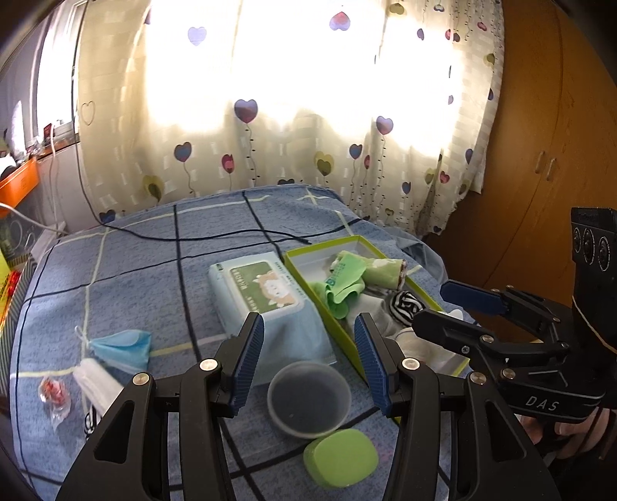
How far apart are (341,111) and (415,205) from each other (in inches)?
20.95

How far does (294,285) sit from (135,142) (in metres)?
0.46

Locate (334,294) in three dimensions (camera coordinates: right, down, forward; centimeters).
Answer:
(3.3, 4.3, 27.8)

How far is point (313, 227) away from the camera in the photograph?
1.593 feet

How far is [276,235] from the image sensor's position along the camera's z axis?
1.450ft

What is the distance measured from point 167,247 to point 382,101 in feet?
2.34

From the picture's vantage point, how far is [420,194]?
2.804ft

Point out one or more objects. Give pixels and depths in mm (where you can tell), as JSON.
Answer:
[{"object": "white roll", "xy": [96, 385]}, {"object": "clear plastic cup", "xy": [309, 401]}, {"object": "black cable", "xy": [221, 235]}, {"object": "green oval case", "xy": [341, 457], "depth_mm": 131}, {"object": "blue face mask", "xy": [120, 349], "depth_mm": 190}]

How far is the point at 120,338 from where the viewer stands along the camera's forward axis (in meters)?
0.19

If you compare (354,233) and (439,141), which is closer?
(354,233)

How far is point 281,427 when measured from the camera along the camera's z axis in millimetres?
151

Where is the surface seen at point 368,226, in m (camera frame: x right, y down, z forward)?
(0.130, -0.068, 0.483)

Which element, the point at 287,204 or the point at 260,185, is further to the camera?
the point at 260,185

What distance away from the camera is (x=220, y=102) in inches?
17.08

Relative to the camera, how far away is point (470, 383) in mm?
60

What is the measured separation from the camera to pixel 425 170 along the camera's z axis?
77.9 cm

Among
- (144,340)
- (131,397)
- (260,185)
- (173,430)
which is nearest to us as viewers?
(131,397)

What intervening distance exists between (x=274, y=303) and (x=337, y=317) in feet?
0.28
